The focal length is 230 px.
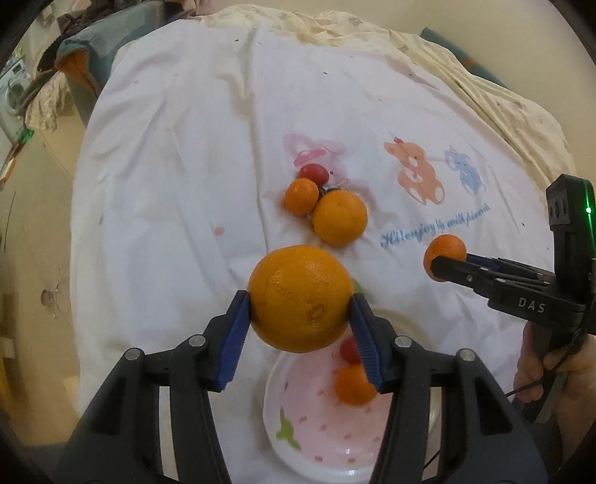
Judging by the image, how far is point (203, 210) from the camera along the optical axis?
233 millimetres

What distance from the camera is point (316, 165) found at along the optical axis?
0.943 ft

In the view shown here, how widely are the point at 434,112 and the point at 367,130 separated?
0.306 meters

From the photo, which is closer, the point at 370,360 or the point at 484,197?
the point at 370,360

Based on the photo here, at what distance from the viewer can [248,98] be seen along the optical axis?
299 mm

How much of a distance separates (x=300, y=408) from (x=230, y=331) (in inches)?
6.28

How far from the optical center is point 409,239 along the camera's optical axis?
0.286m

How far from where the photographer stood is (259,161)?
27.3 cm

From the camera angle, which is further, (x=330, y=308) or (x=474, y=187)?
(x=474, y=187)

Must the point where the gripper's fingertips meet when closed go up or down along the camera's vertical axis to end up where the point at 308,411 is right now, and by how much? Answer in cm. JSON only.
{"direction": "down", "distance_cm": 13.2}

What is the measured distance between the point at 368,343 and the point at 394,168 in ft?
1.039

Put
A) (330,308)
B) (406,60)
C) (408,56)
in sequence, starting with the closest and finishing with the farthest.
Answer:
(330,308)
(406,60)
(408,56)

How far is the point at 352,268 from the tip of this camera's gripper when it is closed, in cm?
14.0

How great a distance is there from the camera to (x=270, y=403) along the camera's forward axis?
0.159 meters

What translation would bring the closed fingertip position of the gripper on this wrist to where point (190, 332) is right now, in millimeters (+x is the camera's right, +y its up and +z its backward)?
(-99, -50, -49)

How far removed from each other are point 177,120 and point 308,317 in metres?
0.330

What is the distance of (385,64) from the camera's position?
548mm

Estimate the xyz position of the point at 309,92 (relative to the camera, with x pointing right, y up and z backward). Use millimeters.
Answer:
(18, 278, -371)

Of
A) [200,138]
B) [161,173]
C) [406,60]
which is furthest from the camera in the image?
[406,60]

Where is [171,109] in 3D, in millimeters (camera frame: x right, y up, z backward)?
(-204, 206, -281)

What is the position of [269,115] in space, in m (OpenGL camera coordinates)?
(-0.047, 0.194, -0.321)

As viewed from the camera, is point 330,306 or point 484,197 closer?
point 330,306

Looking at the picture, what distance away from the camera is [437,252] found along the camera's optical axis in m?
0.174

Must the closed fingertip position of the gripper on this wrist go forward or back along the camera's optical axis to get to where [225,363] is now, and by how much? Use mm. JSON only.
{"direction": "back", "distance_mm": 60}

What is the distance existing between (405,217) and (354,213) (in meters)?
0.103

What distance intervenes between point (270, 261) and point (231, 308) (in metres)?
0.032

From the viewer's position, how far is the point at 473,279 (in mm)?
133
